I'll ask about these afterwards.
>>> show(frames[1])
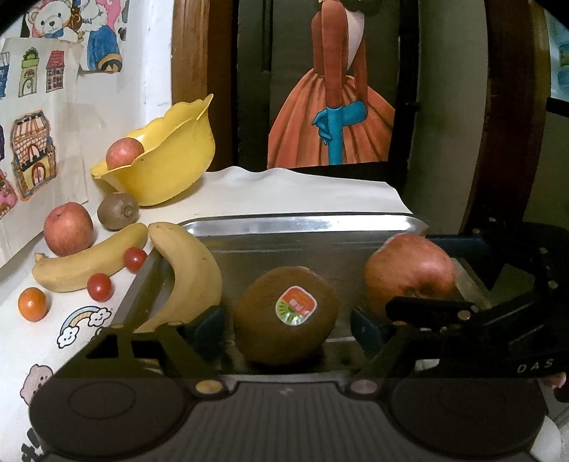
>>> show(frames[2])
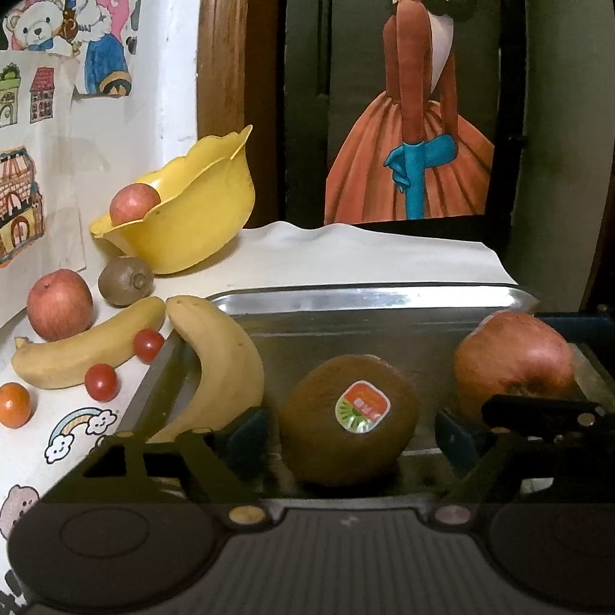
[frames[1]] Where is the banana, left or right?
left
